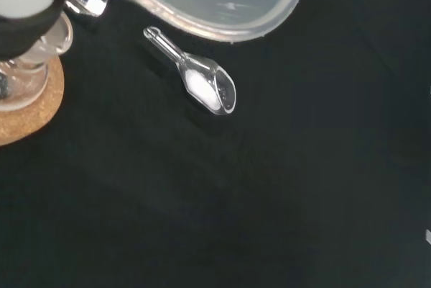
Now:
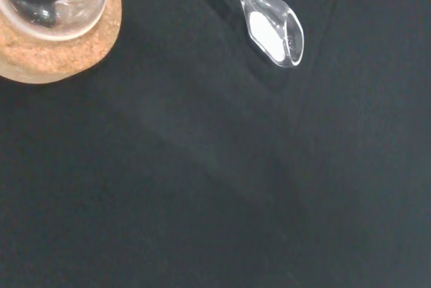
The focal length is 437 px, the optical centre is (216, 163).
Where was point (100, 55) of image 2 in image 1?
[46, 119]
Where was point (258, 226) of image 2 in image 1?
[206, 257]
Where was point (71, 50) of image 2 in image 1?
[20, 117]
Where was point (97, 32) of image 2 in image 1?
[43, 101]
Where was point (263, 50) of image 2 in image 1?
[200, 102]
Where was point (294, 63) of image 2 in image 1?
[227, 111]
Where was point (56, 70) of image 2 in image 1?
[8, 135]
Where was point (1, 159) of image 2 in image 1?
out of view
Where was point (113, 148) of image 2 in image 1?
[64, 197]
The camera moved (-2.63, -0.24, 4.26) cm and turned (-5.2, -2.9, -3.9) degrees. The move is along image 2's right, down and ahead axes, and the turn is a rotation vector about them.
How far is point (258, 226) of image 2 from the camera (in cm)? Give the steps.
In image 1: (206, 257)
Lens distortion: small
Corrected for the turn = (206, 257) rotated by (5.2, 2.9, 3.9) degrees = (223, 216)
Parallax in x = 223 - 258 = -35 px
Pixels from centre = 223 - 216 = 7 px
Depth = (focal length * move right - pixels from centre * move ahead) / parallax = (437 * (-2.63) - 7 * 4.26) / (-35) = (-1149.31 - 29.82) / (-35) = -1179.13 / (-35) = 33.7 cm
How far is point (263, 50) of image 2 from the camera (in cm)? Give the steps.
In image 1: (200, 102)
Lens distortion: small
Corrected for the turn = (200, 102) rotated by (5.2, 2.9, 3.9) degrees = (228, 61)
Parallax in x = 228 - 263 = -35 px
Pixels from centre = 228 - 216 = 12 px
Depth = (focal length * move right - pixels from centre * move ahead) / parallax = (437 * (-2.63) - 12 * 4.26) / (-35) = (-1149.31 - 51.12) / (-35) = -1200.43 / (-35) = 34.3 cm
